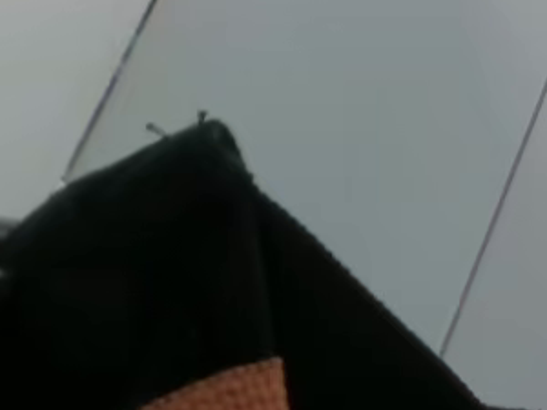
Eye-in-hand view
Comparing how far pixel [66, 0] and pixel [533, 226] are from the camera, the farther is pixel [66, 0].
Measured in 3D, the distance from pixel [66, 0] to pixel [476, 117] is 36.9cm.
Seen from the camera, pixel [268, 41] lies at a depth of 89.7cm.
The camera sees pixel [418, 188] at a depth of 73.9cm.
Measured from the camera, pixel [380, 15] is 83.9cm away.
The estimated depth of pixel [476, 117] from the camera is 74.0cm.
